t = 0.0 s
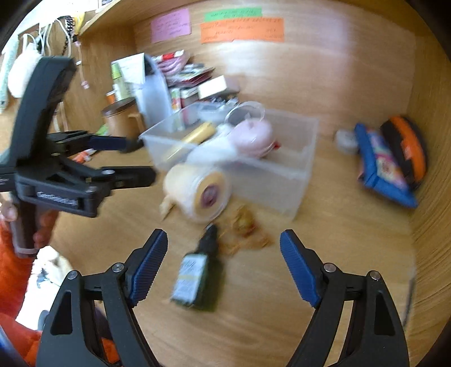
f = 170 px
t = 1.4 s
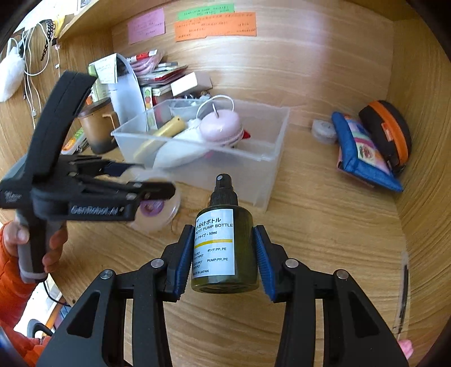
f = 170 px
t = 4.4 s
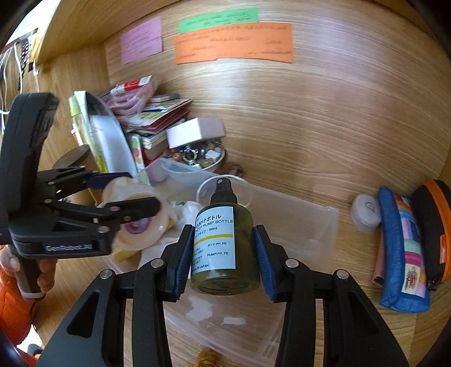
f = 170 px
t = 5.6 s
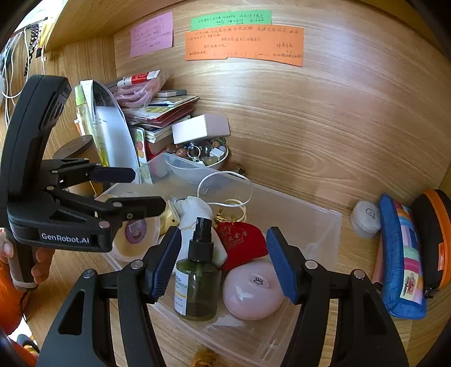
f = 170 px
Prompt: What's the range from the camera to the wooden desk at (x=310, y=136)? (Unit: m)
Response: 0.240

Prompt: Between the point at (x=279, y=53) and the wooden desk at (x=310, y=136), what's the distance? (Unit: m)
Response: 0.136

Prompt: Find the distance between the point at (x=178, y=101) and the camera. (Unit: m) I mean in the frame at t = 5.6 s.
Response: 0.257

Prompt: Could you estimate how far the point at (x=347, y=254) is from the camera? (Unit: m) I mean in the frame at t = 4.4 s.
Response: 0.188

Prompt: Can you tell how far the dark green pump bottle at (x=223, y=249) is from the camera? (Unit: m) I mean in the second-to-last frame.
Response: 0.090

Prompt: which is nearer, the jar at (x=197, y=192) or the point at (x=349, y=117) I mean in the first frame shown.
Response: jar at (x=197, y=192)

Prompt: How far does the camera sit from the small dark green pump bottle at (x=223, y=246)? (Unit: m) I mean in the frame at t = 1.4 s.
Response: 0.092

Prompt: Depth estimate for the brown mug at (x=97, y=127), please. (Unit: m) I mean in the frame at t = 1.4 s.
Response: 0.287

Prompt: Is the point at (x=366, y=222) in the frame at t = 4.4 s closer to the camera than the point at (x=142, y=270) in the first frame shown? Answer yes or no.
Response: No

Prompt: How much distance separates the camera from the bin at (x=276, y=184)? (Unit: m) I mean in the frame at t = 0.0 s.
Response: 0.184

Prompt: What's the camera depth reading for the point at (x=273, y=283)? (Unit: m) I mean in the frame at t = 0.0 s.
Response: 0.159

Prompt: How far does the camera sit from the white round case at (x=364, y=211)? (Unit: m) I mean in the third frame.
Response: 0.207

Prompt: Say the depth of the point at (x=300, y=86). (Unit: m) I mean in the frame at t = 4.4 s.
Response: 0.200

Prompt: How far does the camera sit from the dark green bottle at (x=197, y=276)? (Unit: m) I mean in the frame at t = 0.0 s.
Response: 0.132

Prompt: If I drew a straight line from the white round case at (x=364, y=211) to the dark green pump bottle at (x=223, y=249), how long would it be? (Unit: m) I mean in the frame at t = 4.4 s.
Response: 0.255

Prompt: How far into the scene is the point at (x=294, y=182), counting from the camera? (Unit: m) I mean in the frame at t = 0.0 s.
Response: 0.169

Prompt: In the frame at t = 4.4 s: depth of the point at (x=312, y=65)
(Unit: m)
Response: 0.172

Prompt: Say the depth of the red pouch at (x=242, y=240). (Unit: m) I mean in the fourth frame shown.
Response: 0.167

